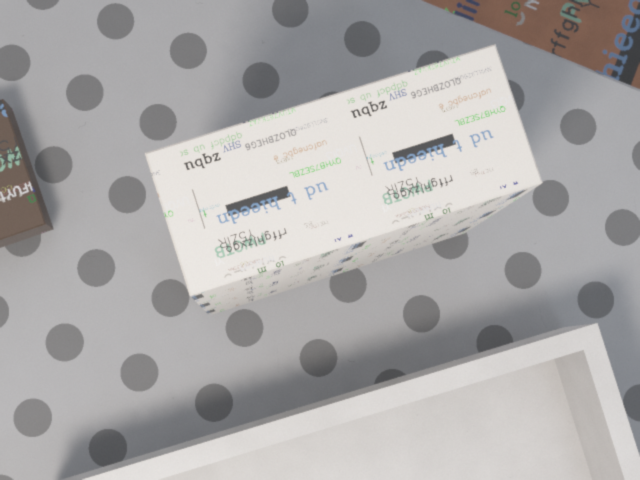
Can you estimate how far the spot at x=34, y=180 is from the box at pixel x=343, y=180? 0.253 meters
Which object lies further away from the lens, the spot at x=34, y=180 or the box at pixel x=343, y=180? the spot at x=34, y=180
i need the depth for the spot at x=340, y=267 0.671 meters
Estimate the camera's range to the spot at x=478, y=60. 0.534 meters
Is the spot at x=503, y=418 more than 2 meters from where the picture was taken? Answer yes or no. no
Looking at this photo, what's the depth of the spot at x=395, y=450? 0.719 meters
